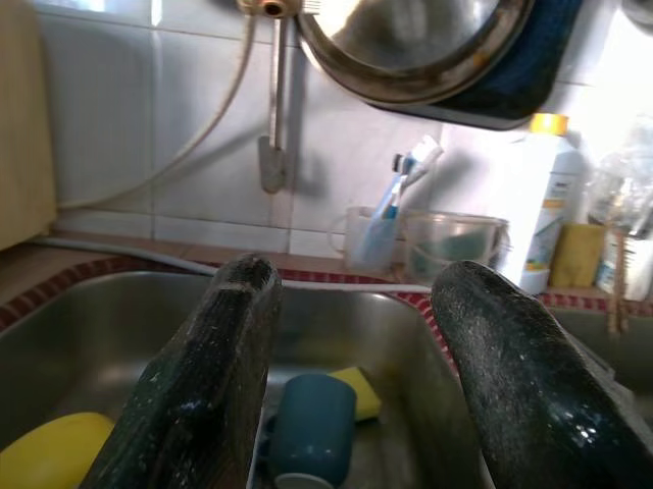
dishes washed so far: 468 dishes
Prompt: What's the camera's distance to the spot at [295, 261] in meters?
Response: 0.555

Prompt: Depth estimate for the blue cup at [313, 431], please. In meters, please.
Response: 0.381

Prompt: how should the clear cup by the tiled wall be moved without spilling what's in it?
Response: keep it upright, grip gently

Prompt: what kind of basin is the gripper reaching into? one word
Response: sink

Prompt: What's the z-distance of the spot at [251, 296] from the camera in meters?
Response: 0.077

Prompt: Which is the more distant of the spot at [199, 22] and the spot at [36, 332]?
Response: spot at [199, 22]

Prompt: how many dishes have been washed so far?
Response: 468 dishes

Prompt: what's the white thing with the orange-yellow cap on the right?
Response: a plastic bottle

